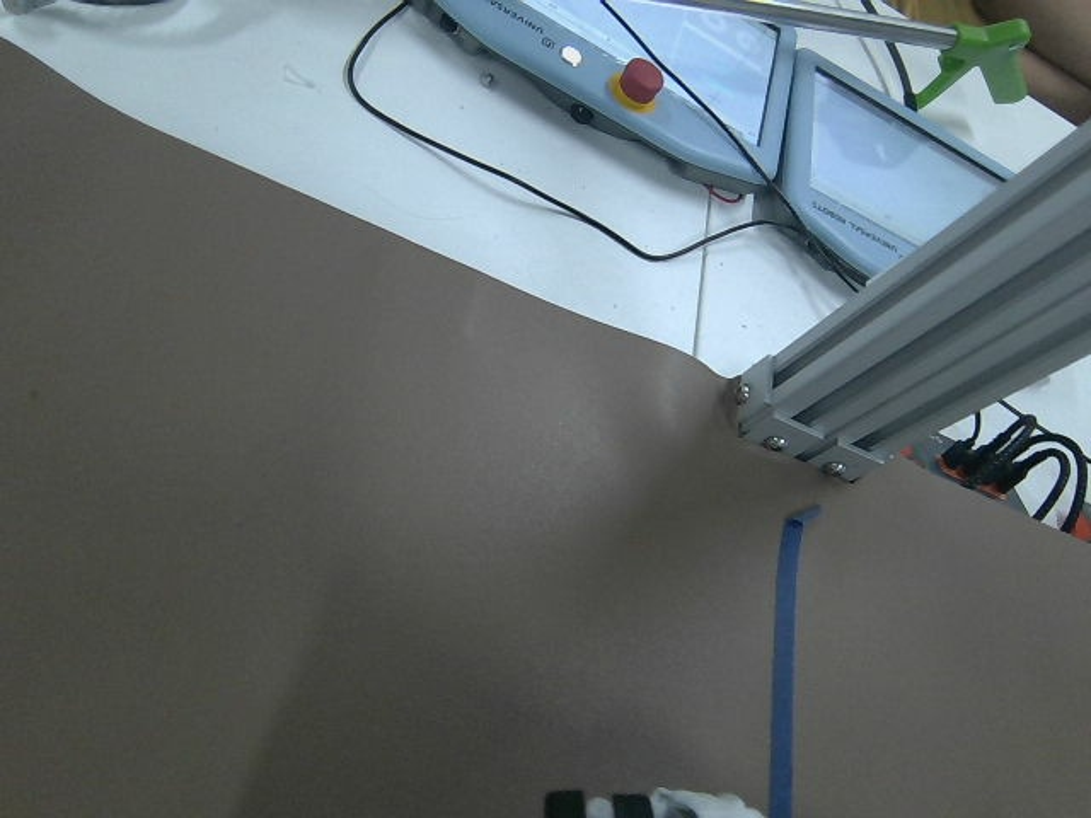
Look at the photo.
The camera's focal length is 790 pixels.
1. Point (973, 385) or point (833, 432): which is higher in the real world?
point (973, 385)
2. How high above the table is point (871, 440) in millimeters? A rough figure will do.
34
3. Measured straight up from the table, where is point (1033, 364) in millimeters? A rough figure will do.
107
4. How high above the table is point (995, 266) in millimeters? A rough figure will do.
132
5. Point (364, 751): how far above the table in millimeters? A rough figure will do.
0
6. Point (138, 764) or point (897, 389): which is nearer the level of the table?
point (138, 764)
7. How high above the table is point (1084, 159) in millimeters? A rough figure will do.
166
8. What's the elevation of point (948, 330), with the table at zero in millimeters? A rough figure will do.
102
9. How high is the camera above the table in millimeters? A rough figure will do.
252
